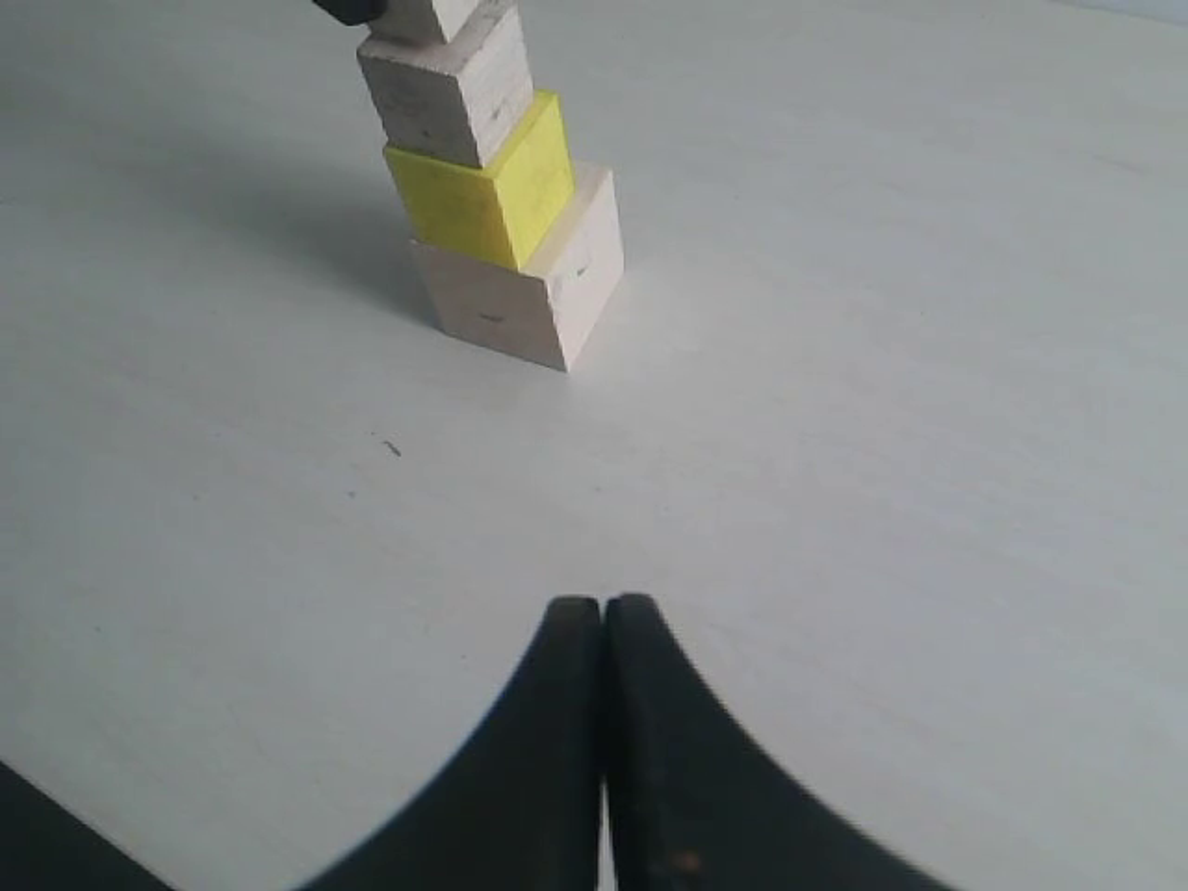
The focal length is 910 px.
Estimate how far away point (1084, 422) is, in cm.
45.4
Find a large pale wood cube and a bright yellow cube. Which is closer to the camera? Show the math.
Large pale wood cube: pixel (533, 314), depth ≈ 47.5 cm
Bright yellow cube: pixel (492, 214), depth ≈ 41.8 cm
Compare the depths: 41.8 < 47.5
Closer to the camera: bright yellow cube
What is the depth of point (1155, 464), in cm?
43.7
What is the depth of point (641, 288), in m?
0.537
